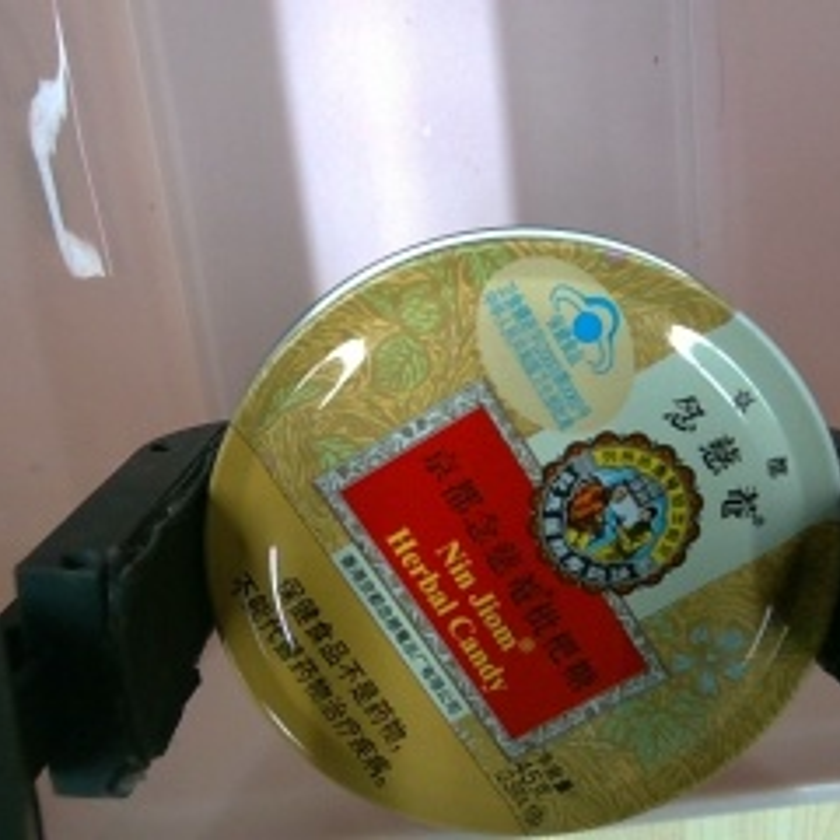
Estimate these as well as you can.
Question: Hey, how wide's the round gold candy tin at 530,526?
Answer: 5.9 centimeters

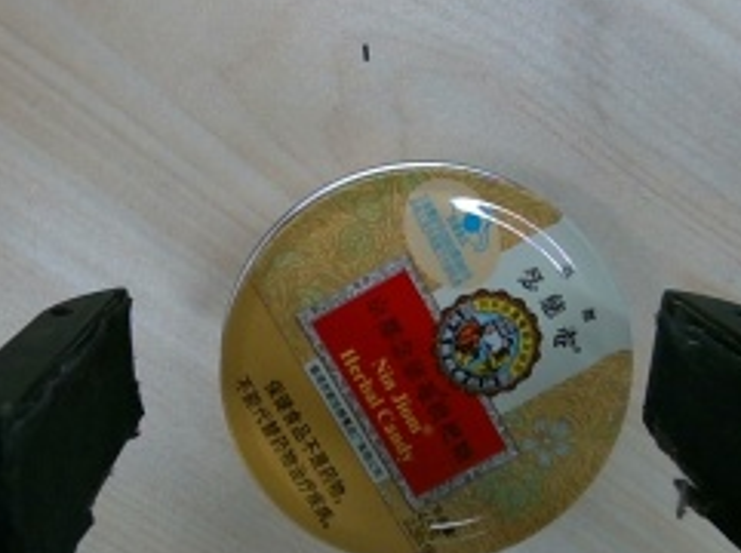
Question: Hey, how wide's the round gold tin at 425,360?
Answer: 6.8 centimeters

